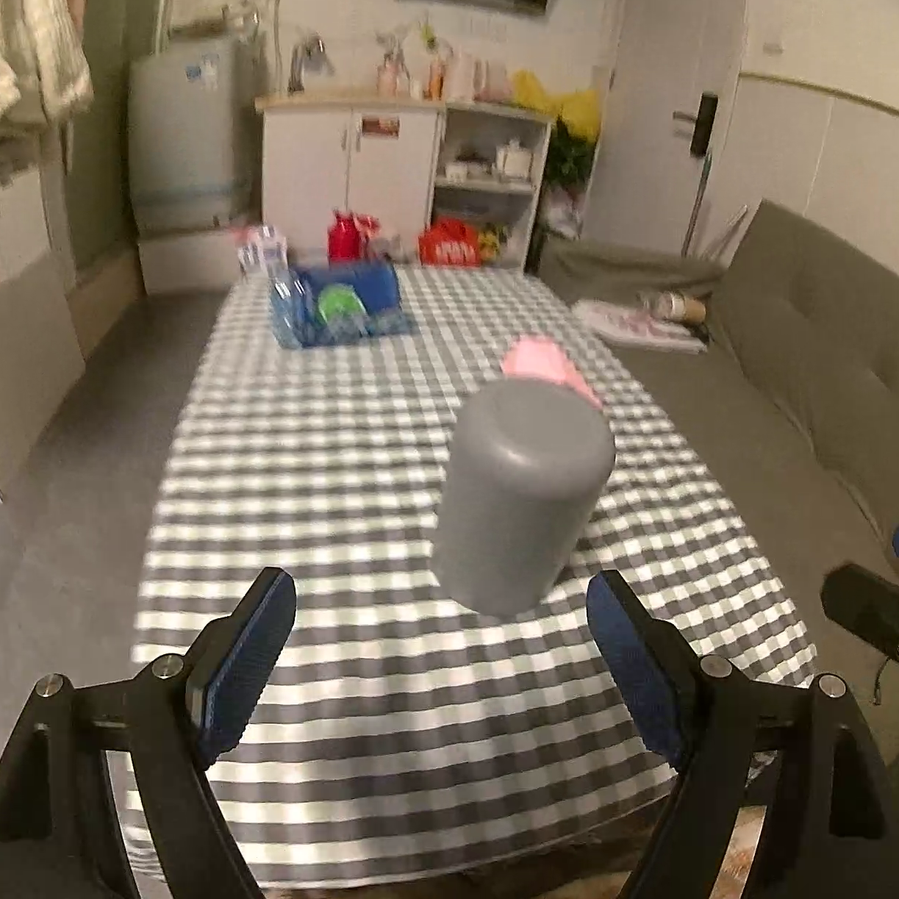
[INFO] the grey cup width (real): 6.2 cm
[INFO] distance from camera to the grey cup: 16.4 cm
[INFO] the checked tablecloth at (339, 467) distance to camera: 28.2 cm
